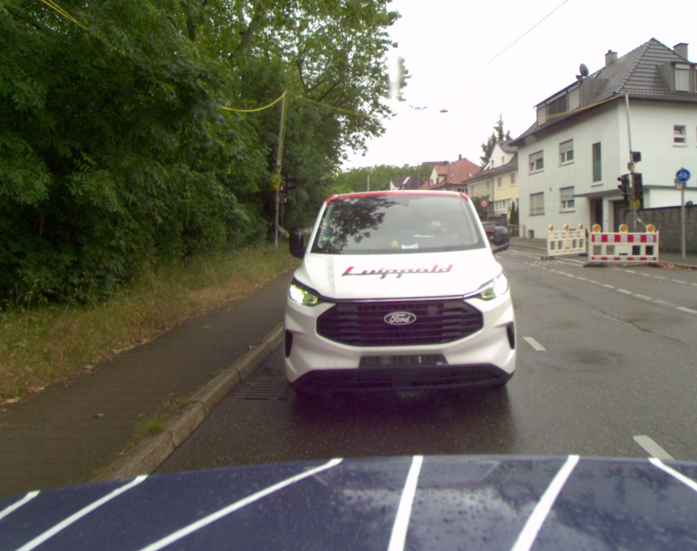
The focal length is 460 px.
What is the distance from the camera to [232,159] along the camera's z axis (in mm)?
7608

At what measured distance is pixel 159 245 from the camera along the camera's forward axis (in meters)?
10.2

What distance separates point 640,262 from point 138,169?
13.5 m

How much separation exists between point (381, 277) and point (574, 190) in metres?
26.6

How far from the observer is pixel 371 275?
13.1ft

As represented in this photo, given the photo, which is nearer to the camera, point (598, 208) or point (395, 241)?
point (395, 241)

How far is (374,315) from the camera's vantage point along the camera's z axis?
3.47 metres

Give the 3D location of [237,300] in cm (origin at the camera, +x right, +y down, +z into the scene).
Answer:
(-204, 45, 948)

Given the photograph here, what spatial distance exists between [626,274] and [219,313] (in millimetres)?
10736

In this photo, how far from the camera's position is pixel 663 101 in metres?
20.6

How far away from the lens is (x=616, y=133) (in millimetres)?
21507

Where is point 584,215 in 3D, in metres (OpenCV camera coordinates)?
(13.94, -3.43, 25.02)

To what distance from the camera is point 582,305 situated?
8.42 metres

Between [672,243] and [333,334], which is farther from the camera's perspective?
[672,243]

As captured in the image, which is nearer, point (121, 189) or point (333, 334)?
point (333, 334)

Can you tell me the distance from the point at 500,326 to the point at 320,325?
1.39 meters

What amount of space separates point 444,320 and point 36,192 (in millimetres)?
4406

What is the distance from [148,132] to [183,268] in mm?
4627

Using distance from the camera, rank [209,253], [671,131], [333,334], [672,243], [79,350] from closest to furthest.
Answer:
[333,334] → [79,350] → [209,253] → [672,243] → [671,131]

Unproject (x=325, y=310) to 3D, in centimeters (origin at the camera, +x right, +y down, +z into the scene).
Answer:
(-14, 26, 358)

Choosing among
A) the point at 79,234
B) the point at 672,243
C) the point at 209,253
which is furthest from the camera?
the point at 672,243

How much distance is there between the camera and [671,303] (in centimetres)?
806

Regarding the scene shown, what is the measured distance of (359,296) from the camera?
11.8 ft
